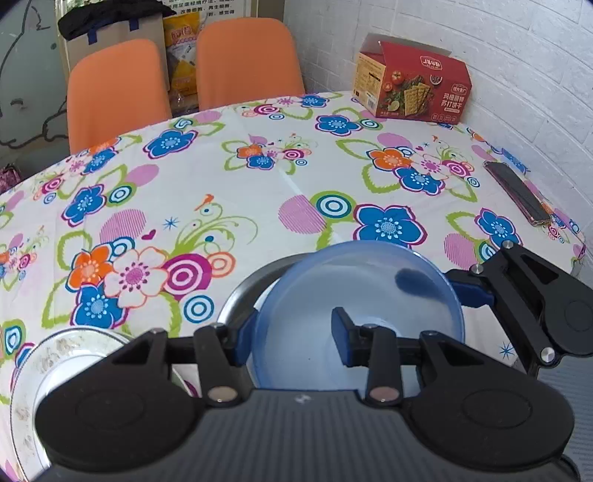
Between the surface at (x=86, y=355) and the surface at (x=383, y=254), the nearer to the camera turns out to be the surface at (x=383, y=254).
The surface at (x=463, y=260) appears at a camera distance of 27 cm.
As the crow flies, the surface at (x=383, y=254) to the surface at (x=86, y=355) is 24 cm.
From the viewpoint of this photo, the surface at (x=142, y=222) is 27 cm away.
